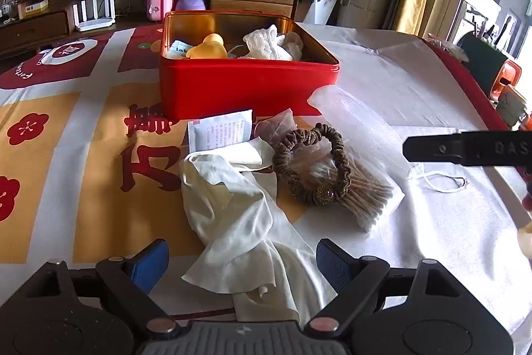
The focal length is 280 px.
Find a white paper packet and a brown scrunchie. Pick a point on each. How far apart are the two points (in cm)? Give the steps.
White paper packet: at (222, 130), depth ≈ 19.5 cm
Brown scrunchie: at (319, 196), depth ≈ 19.8 cm
Offset in the image plane ≈ 8.4 cm
Depth offset = 19.8 − 19.5 = 0.3 cm
Straight-line distance = √(offset in the image plane² + depth offset²) = √(8.4² + 0.3²) = 8.4 cm
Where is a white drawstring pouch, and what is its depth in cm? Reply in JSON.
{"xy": [255, 256], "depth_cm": 15.3}
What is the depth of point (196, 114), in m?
0.258
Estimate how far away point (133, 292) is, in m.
0.074
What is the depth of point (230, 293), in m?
0.151
